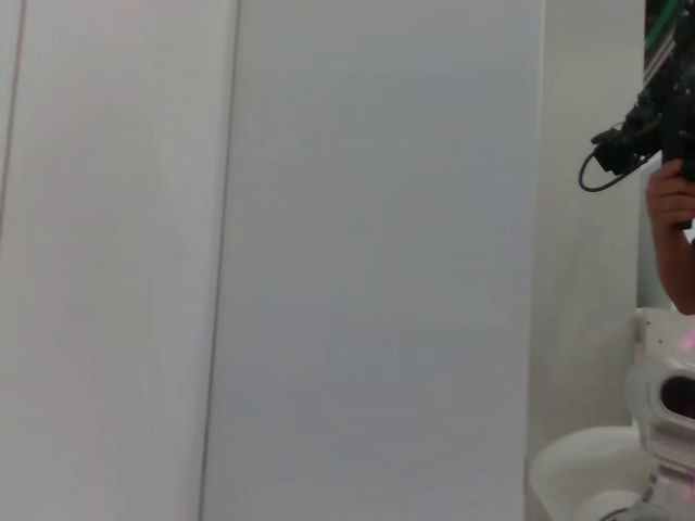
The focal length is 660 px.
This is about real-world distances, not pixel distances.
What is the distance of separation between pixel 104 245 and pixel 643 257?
1346 millimetres

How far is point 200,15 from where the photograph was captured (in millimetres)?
705

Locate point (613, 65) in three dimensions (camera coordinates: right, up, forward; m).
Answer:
(0.627, 0.456, 1.536)

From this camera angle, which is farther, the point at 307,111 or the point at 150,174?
the point at 307,111

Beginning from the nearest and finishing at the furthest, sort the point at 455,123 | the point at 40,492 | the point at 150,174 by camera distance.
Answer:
the point at 40,492, the point at 150,174, the point at 455,123

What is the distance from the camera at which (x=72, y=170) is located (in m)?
0.522

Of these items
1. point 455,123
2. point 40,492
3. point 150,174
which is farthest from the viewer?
point 455,123

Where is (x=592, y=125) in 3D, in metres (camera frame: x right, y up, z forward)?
(0.581, 0.319, 1.538)

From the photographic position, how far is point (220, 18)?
75.1 centimetres

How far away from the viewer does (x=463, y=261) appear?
0.745 m

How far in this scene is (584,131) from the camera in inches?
60.54

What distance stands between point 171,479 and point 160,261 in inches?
9.56

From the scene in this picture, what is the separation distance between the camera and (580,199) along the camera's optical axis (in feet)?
5.060

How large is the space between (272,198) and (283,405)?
24.2 cm

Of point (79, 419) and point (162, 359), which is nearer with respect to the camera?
point (79, 419)

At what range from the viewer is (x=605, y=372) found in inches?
60.83

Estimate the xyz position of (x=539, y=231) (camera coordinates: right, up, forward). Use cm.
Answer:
(46.0, 7.4, 153.6)

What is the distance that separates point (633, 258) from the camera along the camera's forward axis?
155.2 centimetres

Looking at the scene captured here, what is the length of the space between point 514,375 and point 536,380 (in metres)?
0.851

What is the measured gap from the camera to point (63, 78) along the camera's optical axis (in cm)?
50.3

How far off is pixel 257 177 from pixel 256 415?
27.8 cm

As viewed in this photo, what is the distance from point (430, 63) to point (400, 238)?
0.199 metres
